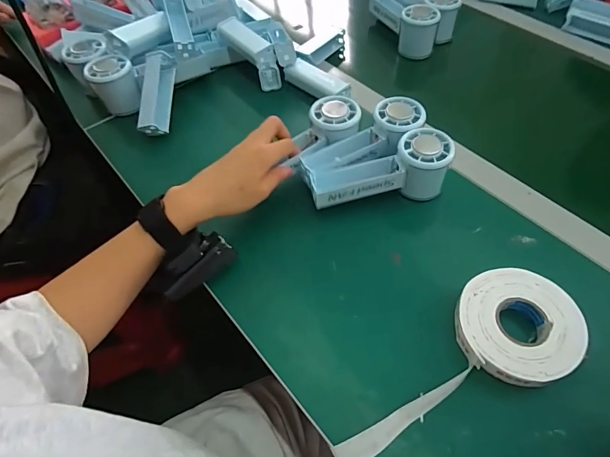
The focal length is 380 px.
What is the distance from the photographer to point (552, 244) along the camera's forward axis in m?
0.366

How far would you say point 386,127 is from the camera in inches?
16.16

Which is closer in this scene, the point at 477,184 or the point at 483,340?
the point at 483,340

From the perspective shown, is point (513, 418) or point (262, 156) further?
point (262, 156)

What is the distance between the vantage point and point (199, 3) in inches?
22.92

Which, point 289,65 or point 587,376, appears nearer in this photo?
point 587,376

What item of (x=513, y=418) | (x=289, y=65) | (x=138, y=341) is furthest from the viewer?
(x=138, y=341)

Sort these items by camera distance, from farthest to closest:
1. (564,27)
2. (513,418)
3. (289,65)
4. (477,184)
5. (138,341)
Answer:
(138,341), (564,27), (289,65), (477,184), (513,418)

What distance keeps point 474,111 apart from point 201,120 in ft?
2.287

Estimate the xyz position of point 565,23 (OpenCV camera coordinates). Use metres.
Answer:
(0.428, -0.337, 0.590)

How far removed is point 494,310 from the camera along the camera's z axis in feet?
1.020

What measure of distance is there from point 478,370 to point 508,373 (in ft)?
0.078

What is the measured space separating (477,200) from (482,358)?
185mm

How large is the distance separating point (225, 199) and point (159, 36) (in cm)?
34.0

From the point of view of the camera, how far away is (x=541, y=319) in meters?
0.309

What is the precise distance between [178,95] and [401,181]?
0.347 m

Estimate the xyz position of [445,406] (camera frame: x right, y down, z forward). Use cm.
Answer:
(11.2, 14.2, 28.8)

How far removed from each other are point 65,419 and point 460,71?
0.926 metres

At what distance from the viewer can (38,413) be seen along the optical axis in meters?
0.242

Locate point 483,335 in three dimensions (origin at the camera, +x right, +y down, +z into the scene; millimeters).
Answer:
(149, 89, 300)

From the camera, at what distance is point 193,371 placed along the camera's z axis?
3.336ft

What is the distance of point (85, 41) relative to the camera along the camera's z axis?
0.546m

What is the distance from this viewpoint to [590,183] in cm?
104.5
